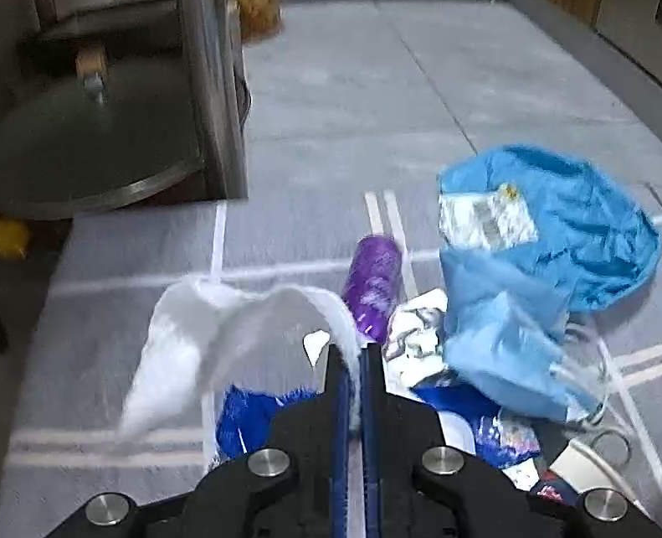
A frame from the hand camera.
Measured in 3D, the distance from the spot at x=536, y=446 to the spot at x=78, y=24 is 88.8 centimetres.
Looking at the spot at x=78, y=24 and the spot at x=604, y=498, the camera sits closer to the spot at x=604, y=498.
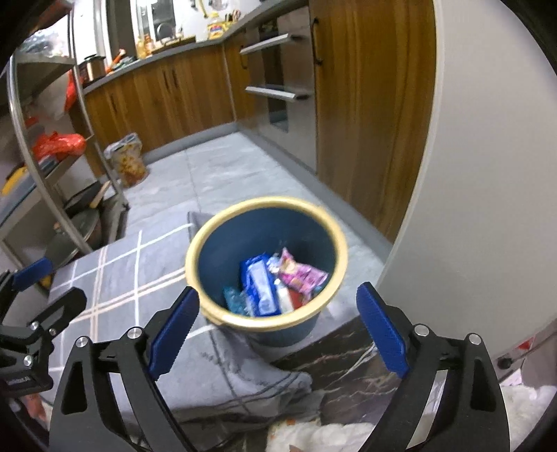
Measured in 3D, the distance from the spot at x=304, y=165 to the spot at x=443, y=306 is 70.0 centimetres.
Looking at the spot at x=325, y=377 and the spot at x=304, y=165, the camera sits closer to the spot at x=325, y=377.
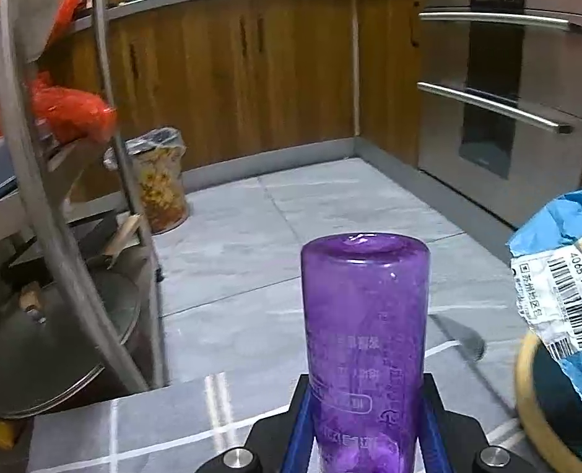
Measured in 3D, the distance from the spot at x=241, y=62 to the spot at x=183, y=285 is 85.5 centimetres.
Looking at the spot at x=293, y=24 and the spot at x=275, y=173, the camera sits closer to the spot at x=293, y=24.
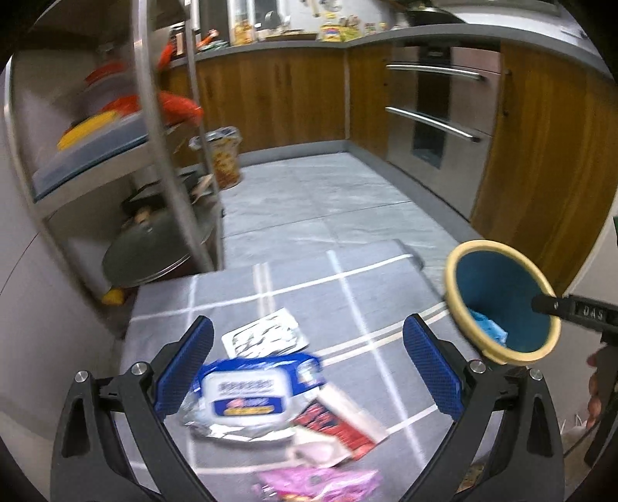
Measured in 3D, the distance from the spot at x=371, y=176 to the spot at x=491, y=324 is 101.3 centimetres.
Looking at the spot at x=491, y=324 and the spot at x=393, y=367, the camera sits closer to the spot at x=393, y=367.
